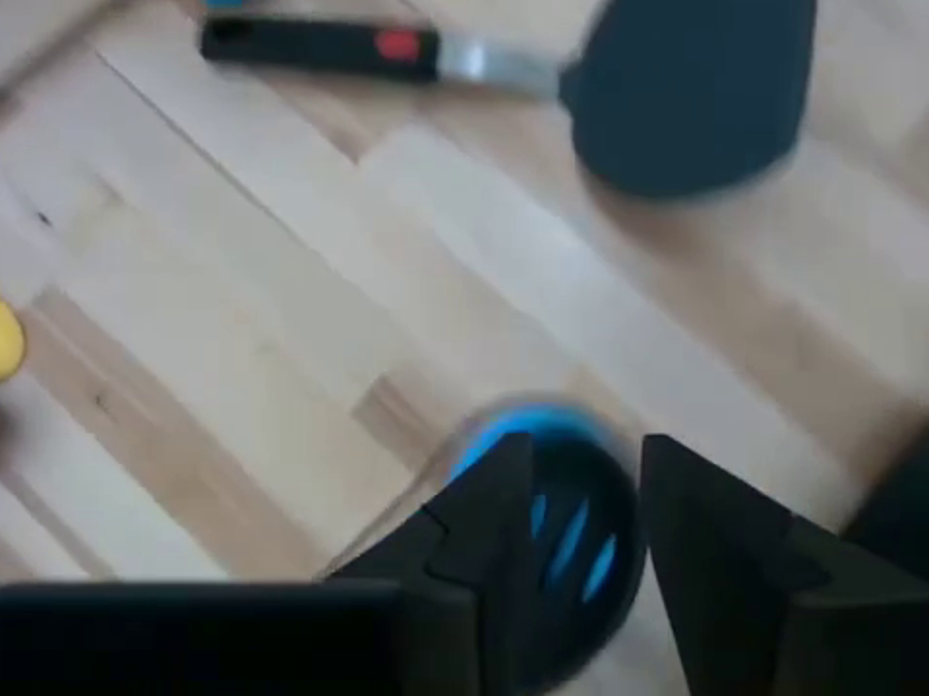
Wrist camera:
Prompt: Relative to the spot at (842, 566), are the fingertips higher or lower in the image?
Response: higher

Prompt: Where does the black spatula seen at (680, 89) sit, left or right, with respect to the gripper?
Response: right

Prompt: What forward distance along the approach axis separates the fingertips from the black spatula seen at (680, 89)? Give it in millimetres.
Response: 186

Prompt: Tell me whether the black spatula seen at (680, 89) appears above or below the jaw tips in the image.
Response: above

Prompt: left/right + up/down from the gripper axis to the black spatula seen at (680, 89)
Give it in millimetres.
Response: right: 52, up: 66

